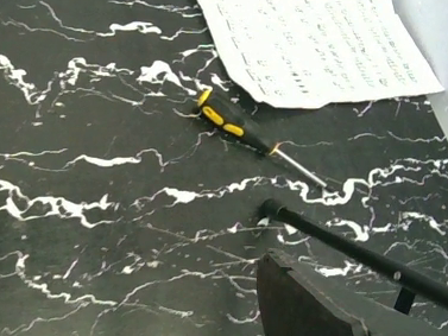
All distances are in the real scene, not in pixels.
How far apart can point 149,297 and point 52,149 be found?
0.140 m

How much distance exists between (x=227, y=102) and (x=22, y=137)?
18.5 centimetres

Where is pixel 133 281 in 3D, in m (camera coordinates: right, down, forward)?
(-0.069, 0.087, 0.385)

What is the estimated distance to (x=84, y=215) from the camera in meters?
0.389

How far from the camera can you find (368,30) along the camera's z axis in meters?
0.667

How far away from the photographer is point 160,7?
0.527m

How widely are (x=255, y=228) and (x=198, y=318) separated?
0.335ft

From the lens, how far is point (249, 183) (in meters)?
0.481

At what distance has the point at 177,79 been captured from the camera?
496 mm

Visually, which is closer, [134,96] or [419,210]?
[134,96]

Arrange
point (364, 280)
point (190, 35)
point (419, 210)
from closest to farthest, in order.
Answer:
point (364, 280)
point (190, 35)
point (419, 210)

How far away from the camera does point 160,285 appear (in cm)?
39.4

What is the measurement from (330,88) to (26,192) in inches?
13.83

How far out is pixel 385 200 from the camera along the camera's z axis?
552 millimetres

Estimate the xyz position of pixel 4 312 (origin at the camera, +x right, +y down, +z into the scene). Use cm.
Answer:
(-15.0, 9.9, 32.9)

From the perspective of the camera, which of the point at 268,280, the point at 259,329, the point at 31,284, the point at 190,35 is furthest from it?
the point at 190,35

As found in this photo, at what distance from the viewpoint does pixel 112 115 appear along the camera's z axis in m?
0.443

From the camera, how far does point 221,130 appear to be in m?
0.491

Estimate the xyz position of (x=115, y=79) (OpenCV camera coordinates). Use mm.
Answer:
(-99, -79, 462)

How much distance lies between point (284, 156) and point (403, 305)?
7.75 inches

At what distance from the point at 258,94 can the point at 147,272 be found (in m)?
0.217

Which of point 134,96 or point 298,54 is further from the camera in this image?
point 298,54

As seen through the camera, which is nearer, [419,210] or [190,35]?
[190,35]
